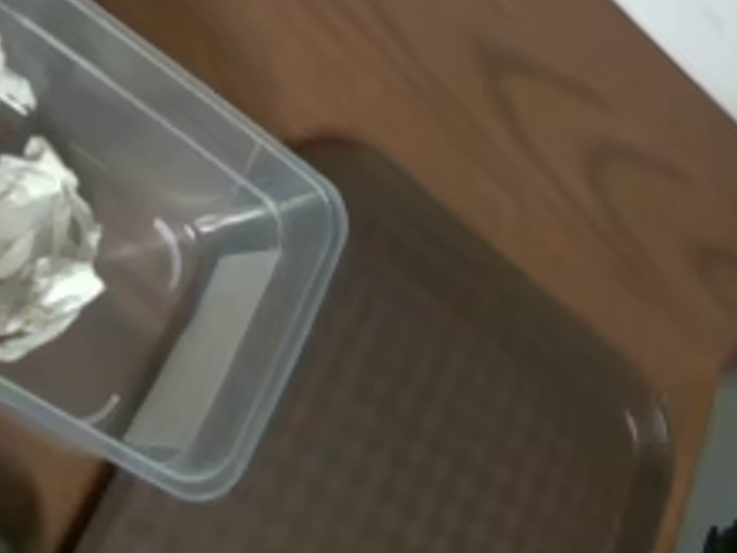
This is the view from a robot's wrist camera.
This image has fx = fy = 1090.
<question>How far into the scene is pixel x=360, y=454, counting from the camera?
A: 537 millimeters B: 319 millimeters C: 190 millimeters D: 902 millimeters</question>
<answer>A</answer>
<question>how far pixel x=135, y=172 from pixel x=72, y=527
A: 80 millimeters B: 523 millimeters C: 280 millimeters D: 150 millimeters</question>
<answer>D</answer>
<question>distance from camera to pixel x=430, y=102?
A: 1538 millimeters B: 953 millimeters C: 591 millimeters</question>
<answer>C</answer>
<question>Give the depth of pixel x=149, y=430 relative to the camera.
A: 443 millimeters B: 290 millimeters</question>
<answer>A</answer>
